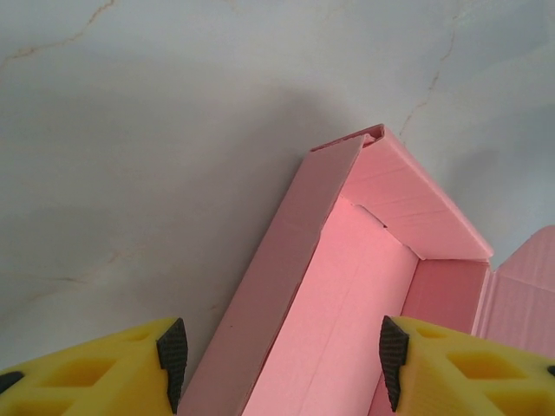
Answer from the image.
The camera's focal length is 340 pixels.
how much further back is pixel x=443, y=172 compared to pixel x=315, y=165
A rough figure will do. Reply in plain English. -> The front-to-back separation from pixel x=315, y=165 back to pixel x=443, y=172 is 79 mm.
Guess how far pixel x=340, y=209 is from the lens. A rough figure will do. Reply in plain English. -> The range from the camera to pixel x=340, y=209 is 173 mm.
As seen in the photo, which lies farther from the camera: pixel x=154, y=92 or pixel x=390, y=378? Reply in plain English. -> Of the pair pixel x=154, y=92 and pixel x=390, y=378, the one farther out is pixel x=154, y=92.
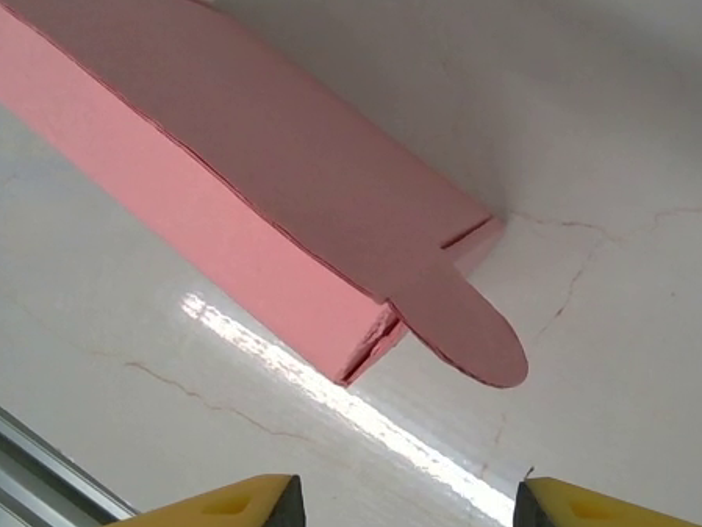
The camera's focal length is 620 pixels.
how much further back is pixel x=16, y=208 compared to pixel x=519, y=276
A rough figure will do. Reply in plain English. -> The front-to-back separation from pixel x=519, y=276 back to pixel x=16, y=208 is 74 mm.
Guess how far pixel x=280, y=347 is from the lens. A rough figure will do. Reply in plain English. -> The range from the camera to pixel x=280, y=347 is 272 mm.
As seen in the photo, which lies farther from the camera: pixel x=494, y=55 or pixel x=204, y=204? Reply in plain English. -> Of the pair pixel x=494, y=55 and pixel x=204, y=204, the one farther out is pixel x=494, y=55.
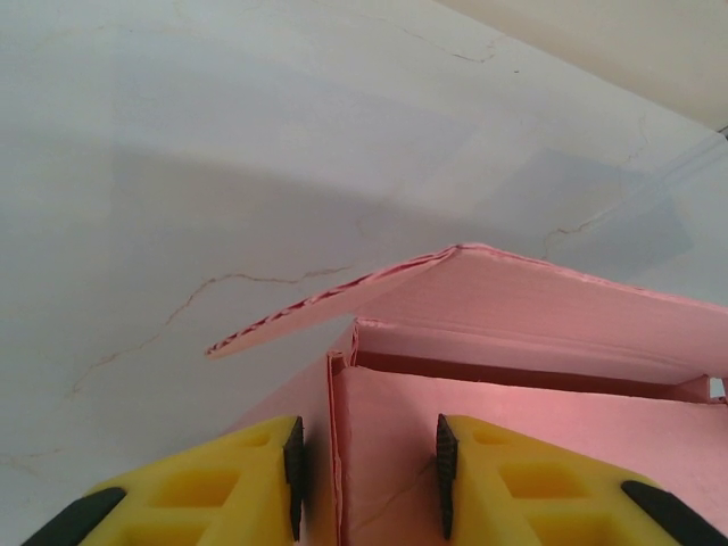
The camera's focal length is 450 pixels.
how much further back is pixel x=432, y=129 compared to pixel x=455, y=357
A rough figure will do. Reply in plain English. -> The front-to-back separation from pixel x=455, y=357 back to pixel x=432, y=129 is 190 mm.
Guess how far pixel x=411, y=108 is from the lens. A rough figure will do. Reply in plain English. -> The range from the camera to pixel x=411, y=108 is 311 mm.
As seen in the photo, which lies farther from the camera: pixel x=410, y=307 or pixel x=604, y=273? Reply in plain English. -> Of the pair pixel x=410, y=307 and pixel x=604, y=273, the one farther out is pixel x=604, y=273.
